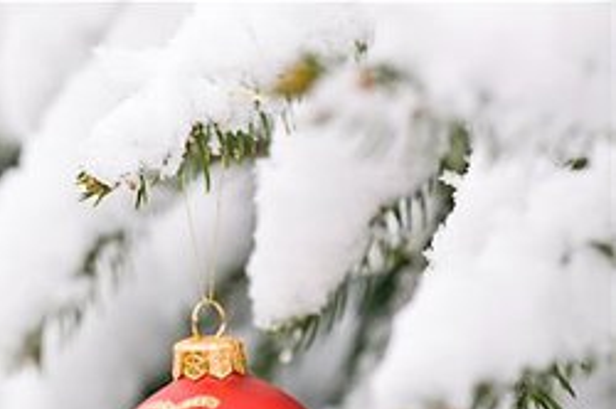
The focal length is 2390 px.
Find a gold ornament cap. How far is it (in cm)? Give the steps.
Pixel: (208, 348)
Edge pixels: (200, 378), (218, 304)
Size in the image = √((218 − 200)² + (378 − 304)²) = 76 px
Actual size ≈ 1.8 cm
Depth = focal length × actual size ÷ size in the image = 2390 × 1.8 ÷ 76 = 56.6 cm
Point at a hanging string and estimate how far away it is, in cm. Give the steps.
Pixel: (213, 242)
Edge pixels: (208, 304), (220, 156)
Size in the image = √((220 − 208)² + (304 − 156)²) = 148 px
Actual size ≈ 4.4 cm
Depth = focal length × actual size ÷ size in the image = 2390 × 4.4 ÷ 148 = 71.1 cm
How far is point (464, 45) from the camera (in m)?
0.446
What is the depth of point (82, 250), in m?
0.637
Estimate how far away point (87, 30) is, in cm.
68.1
